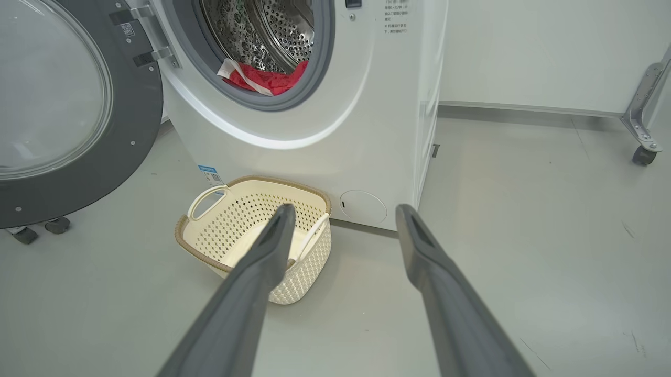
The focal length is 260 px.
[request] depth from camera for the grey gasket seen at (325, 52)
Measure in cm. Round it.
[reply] 39 centimeters
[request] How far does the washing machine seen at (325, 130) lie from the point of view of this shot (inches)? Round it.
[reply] 19 inches
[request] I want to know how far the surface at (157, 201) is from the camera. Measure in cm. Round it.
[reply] 84 centimeters
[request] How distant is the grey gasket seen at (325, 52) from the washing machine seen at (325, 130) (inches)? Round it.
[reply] 5 inches
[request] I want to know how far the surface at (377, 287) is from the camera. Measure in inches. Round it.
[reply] 20 inches
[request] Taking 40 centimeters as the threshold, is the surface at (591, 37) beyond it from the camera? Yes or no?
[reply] yes
